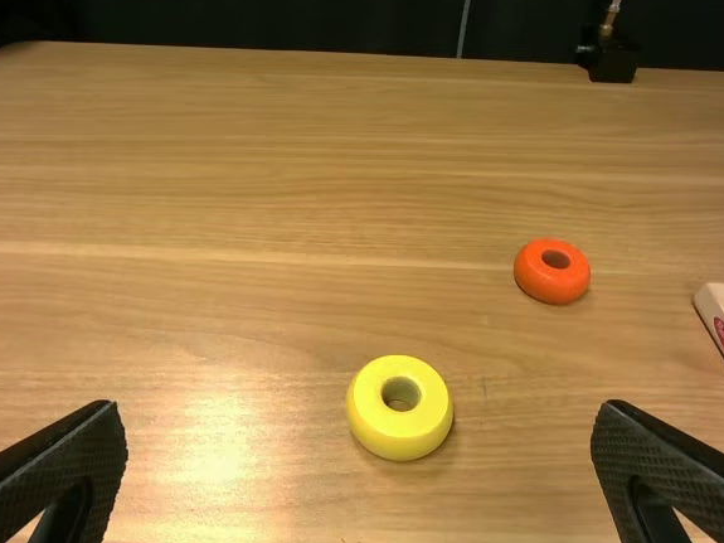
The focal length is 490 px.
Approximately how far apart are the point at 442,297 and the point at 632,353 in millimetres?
106

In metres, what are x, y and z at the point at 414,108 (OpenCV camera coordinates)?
(0.051, -0.156, 0.471)

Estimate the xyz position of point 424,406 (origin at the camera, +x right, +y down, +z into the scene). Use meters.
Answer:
(0.027, 0.059, 0.217)

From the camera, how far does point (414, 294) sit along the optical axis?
0.967 feet

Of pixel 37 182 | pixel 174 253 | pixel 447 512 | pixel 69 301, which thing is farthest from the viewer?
pixel 37 182

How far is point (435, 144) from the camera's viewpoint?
16.70 inches

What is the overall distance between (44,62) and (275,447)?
52.6cm

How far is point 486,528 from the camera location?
7.90 inches

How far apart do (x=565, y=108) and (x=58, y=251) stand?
0.456 m

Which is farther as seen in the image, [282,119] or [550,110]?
[550,110]

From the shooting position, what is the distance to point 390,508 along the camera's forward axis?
0.672 feet

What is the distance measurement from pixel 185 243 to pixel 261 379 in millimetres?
120

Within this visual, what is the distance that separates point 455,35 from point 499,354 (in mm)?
436

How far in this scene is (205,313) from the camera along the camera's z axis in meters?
0.276

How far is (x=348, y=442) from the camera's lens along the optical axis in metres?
0.225

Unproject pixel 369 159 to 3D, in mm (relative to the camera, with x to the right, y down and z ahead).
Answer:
(6, -91, 401)

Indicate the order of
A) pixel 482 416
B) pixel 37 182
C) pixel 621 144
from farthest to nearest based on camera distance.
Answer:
pixel 621 144
pixel 37 182
pixel 482 416

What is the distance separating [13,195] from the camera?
0.347 m

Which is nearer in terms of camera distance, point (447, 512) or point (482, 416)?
point (447, 512)

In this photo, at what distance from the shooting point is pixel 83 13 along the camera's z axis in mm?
554

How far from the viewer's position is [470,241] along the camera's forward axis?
33.2 centimetres

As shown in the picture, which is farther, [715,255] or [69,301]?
[715,255]

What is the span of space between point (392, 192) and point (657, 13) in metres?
0.428
